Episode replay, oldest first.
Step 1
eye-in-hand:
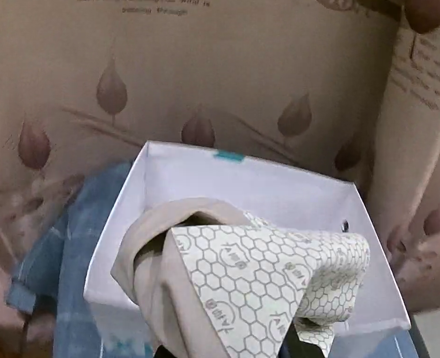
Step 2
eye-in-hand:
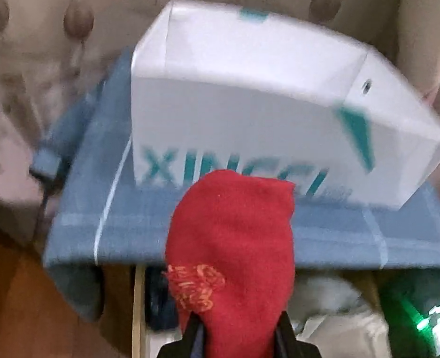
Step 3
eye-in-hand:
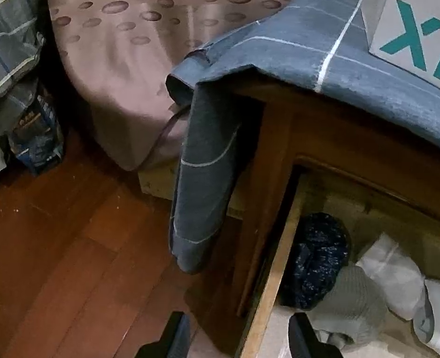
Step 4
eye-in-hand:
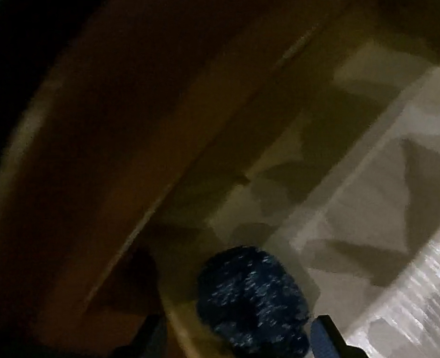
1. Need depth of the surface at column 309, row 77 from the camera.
The depth is 0.275 m.
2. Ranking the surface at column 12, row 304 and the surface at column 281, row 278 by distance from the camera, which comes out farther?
That would be the surface at column 281, row 278.
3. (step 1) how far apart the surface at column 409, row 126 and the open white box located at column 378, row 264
I'd say 0.178 m.
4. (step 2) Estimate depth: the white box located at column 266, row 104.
I'd say 0.197 m.
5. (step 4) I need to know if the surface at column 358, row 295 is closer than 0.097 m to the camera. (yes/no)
No.
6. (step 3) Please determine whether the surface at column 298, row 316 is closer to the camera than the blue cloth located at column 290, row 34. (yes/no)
Yes.
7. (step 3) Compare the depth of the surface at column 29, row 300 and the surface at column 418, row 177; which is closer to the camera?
The surface at column 418, row 177.
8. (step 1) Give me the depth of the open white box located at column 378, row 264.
That's 0.284 m.
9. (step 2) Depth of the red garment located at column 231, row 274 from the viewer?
It's 0.102 m away.
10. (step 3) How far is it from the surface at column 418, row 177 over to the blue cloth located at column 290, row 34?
roughly 0.122 m
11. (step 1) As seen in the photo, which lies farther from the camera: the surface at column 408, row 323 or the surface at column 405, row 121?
The surface at column 405, row 121 lies farther out.
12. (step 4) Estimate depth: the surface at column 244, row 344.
The depth is 0.154 m.
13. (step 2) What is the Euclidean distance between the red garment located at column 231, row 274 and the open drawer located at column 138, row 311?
Roughly 0.274 m.
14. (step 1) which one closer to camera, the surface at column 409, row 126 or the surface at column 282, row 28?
Pretty sure it's the surface at column 409, row 126.
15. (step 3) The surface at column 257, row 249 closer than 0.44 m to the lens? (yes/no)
Yes.
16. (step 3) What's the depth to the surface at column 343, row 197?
I'd say 0.348 m.
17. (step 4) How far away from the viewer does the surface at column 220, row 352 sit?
Roughly 0.156 m from the viewpoint.
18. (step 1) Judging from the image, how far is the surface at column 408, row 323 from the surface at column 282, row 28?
0.392 m or so.
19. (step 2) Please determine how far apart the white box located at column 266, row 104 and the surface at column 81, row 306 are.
~0.358 m
